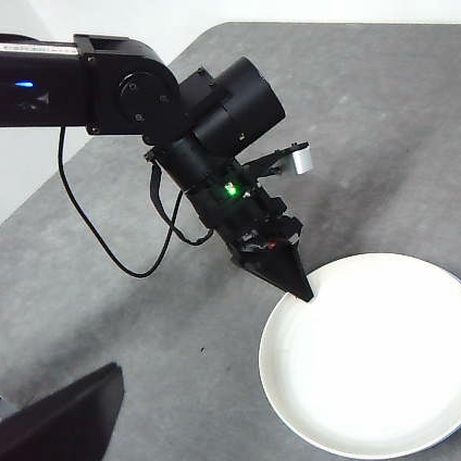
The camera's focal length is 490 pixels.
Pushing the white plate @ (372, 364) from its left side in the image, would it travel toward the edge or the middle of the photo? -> The edge.
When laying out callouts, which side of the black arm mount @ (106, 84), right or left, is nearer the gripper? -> Right.
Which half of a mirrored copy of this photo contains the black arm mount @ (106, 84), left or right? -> Right.
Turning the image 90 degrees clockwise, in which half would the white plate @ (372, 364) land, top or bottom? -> Bottom.
